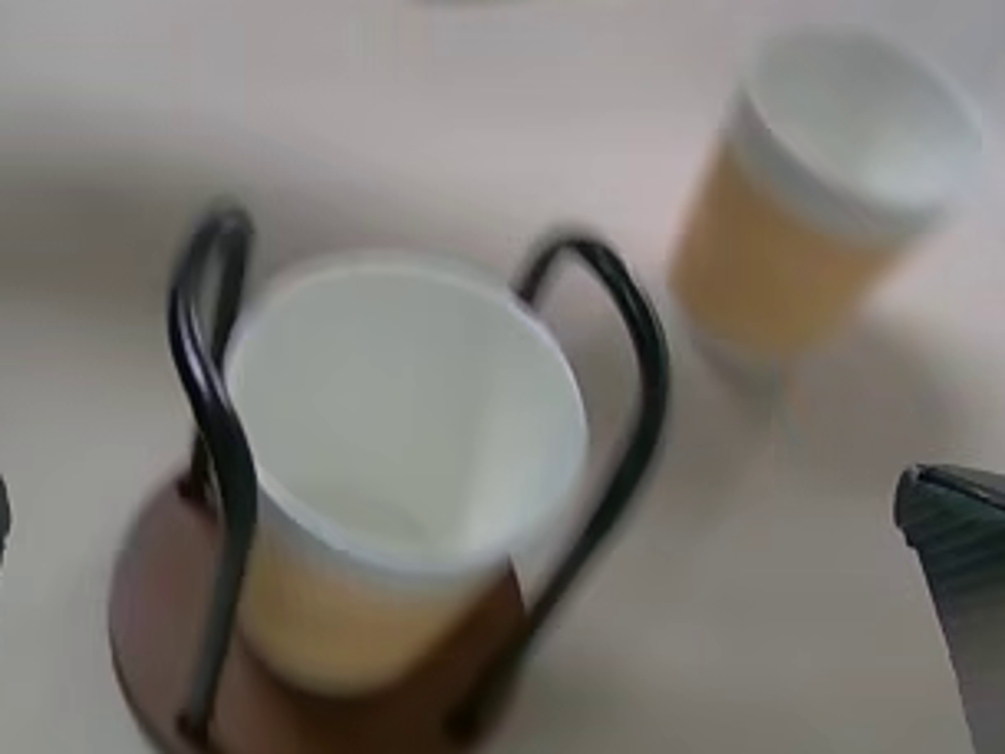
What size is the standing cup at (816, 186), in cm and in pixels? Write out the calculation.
Physical size ~ 10.1 cm
Edges: (706, 345), (908, 56)
Size in pixels = sqrt((908 - 706)**2 + (345 - 56)**2) = 353 px
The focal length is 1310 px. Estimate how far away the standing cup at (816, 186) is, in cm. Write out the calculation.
Distance = focal length * physical size / size in pixels = 1310 * 10.1 / 353 = 37.5 cm
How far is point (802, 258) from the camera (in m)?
0.36
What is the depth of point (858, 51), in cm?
36.8
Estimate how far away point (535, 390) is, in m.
0.26
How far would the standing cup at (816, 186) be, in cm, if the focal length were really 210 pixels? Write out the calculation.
Distance = focal length * physical size / size in pixels = 210 * 10.1 / 353 = 6.0 cm
